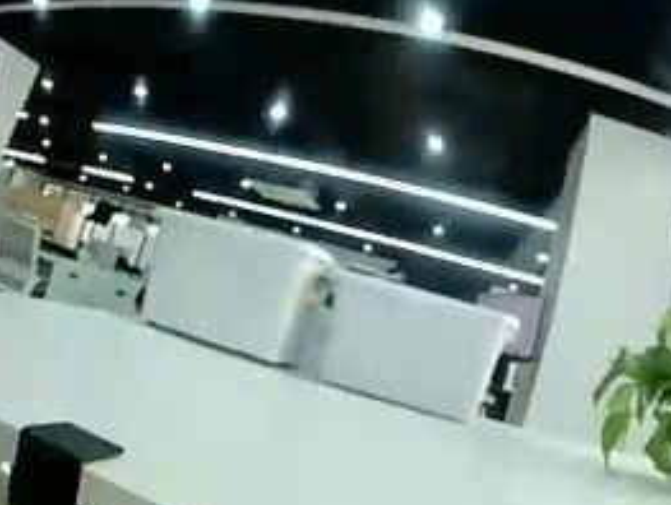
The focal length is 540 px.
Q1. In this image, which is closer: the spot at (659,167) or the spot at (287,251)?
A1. the spot at (287,251)

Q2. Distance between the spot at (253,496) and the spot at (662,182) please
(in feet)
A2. 11.2 feet

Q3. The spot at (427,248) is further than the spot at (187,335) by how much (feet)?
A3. 11.3 feet

